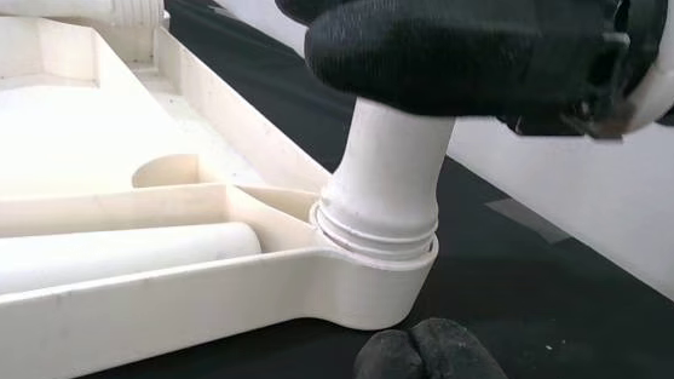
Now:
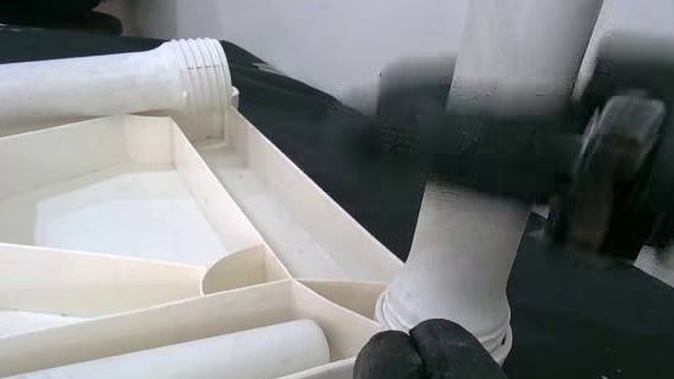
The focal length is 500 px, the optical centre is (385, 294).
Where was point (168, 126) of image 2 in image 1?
[91, 38]
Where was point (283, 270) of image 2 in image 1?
[218, 176]
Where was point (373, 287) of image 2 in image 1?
[307, 196]
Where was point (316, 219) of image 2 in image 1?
[251, 143]
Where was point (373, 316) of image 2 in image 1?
[306, 219]
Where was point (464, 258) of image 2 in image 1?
[396, 154]
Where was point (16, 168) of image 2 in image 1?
out of view
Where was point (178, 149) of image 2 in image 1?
[101, 64]
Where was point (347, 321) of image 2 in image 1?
[280, 224]
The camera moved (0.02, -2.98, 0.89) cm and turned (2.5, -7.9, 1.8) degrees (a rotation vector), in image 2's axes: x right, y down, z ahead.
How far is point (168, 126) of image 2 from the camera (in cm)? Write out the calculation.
Same point in image 1: (91, 38)
Lens distortion: small
With the camera's turn undone = (91, 38) rotated by (-2.5, 7.9, -1.8) degrees = (175, 88)
Disparity in y = 88 − 126 = -38 px
Pixels from centre = 88 − 294 = -206 px
Depth = (focal length × move down − pixels from centre × move ahead) ÷ disparity = (500 × (-2.98) − (-206) × 0.89) ÷ (-38) = (-1490 − (-183.34)) ÷ (-38) = -1306.66 ÷ (-38) = 34.4 cm
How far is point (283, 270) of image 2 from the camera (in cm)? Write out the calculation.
Same point in image 1: (218, 176)
Lens distortion: small
With the camera's turn undone = (218, 176) rotated by (-2.5, 7.9, -1.8) degrees = (290, 207)
Disparity in y = 207 − 270 = -63 px
Pixels from centre = 207 − 294 = -87 px
Depth = (focal length × move down − pixels from centre × move ahead) ÷ disparity = (500 × (-2.98) − (-87) × 0.89) ÷ (-63) = (-1490 − (-77.43)) ÷ (-63) = -1412.57 ÷ (-63) = 22.4 cm
